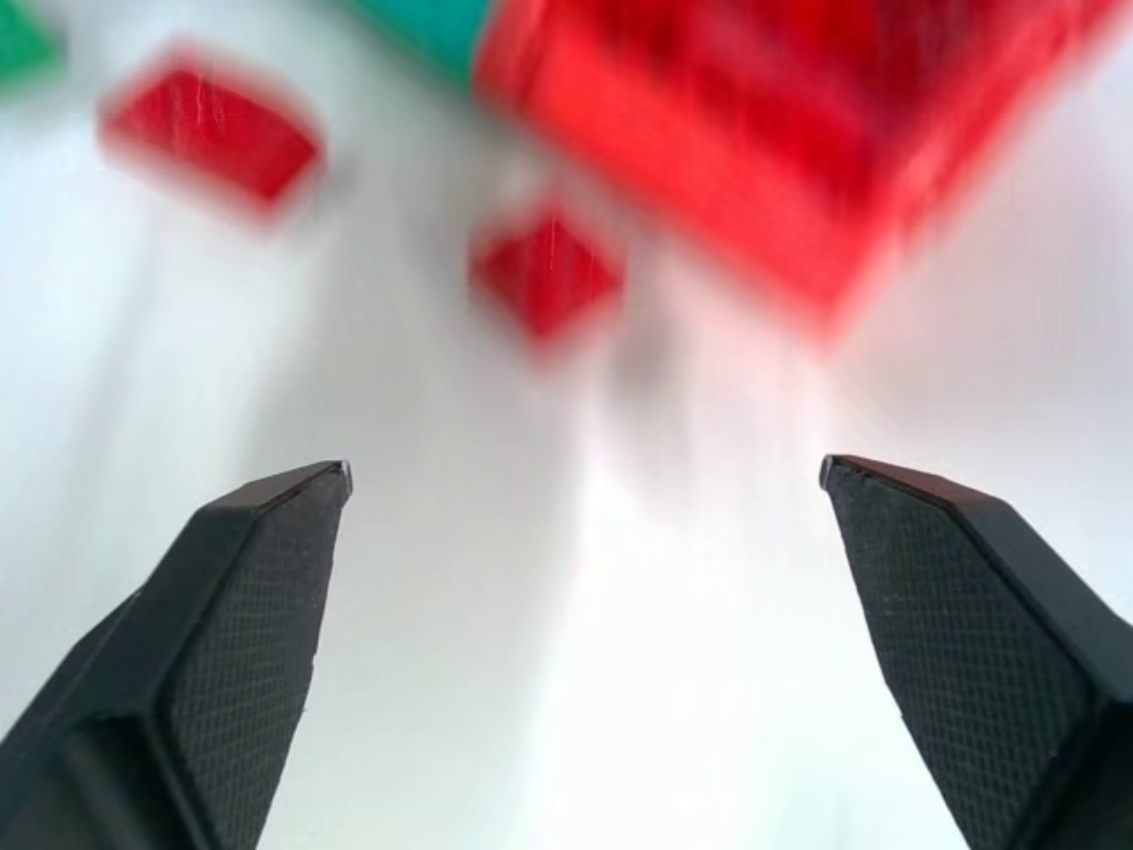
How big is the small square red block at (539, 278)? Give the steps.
Real span ≈ 3.0 cm
Opposite edges: (510, 311), (579, 235)
Span in the image = √((579 − 510)² + (311 − 235)²) = 103 px
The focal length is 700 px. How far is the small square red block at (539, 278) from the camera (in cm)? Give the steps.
Distance from the camera = focal length × real span ÷ span in the image = 700 × 3.0 ÷ 103 = 20.4 cm
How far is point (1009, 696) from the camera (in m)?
0.064
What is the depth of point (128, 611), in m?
0.063
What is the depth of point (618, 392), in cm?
19.3
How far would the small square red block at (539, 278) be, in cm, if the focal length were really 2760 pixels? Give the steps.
Distance from the camera = focal length × real span ÷ span in the image = 2760 × 3.0 ÷ 103 = 80.4 cm
